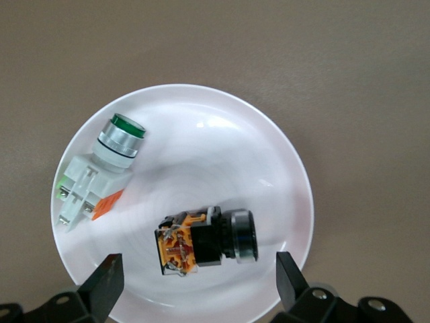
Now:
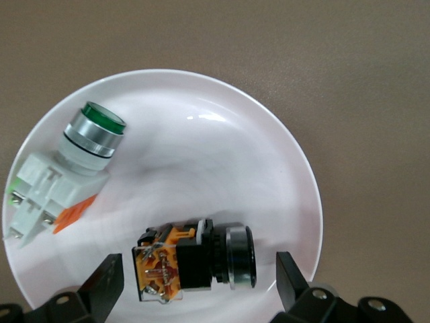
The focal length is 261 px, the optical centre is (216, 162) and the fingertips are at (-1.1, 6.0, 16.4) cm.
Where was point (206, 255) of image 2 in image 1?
[215, 233]
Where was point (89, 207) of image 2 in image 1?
[118, 200]
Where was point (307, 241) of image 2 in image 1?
[301, 223]
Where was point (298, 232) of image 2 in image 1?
[293, 216]
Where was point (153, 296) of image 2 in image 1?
[173, 270]
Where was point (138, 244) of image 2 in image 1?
[159, 228]
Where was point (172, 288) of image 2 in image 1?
[188, 263]
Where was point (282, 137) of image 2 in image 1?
[275, 134]
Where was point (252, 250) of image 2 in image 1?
[253, 230]
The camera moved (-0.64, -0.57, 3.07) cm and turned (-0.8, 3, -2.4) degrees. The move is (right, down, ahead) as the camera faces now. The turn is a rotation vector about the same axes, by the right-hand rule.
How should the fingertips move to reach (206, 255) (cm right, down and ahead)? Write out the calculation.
Same point in image 1: (215, 233)
Lens distortion: small
Without the rotation = (215, 233) rotated by (0.8, -3, 2.4) degrees = (198, 229)
Parallax in y = 229 - 255 = -26 px
Pixels from centre = 229 - 162 = 67 px
Depth = (focal length * move down - pixels from centre * move ahead) / parallax = (261 * (-0.57) - 67 * 3.07) / (-26) = (-148.77 - 205.69) / (-26) = -354.46 / (-26) = 13.6 cm
Right of the camera = (x - centre x) * depth / focal length = (206 - 216) * 13.6 / 261 = -0.5 cm
Down from the camera = (y - centre y) * depth / focal length = (255 - 162) * 13.6 / 261 = 4.8 cm
From the fingertips = (right, down, depth) - fingertips = (-0.5, 4.8, 13.6) - (-1.1, 6.0, 16.4) = (0.6, -1.2, -2.8) cm
Between the fingers? maybe
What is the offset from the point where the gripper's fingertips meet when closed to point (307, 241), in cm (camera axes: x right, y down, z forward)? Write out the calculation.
Same point in image 1: (301, 223)
Lens distortion: small
Without the rotation = (301, 223) rotated by (0.8, -3, 2.4) degrees = (283, 221)
Parallax in x = 283 - 307 = -24 px
Pixels from centre = 283 - 216 = 67 px
Depth = (focal length * move right - pixels from centre * move ahead) / parallax = (261 * (-0.64) - 67 * 3.07) / (-24) = (-167.04 - 205.69) / (-24) = -372.73 / (-24) = 15.5 cm
Right of the camera = (x - centre x) * depth / focal length = (307 - 216) * 15.5 / 261 = 5.4 cm
Down from the camera = (y - centre y) * depth / focal length = (241 - 162) * 15.5 / 261 = 4.7 cm
From the fingertips = (right, down, depth) - fingertips = (5.4, 4.7, 15.5) - (-1.1, 6.0, 16.4) = (6.5, -1.3, -0.9) cm
Between the fingers? no
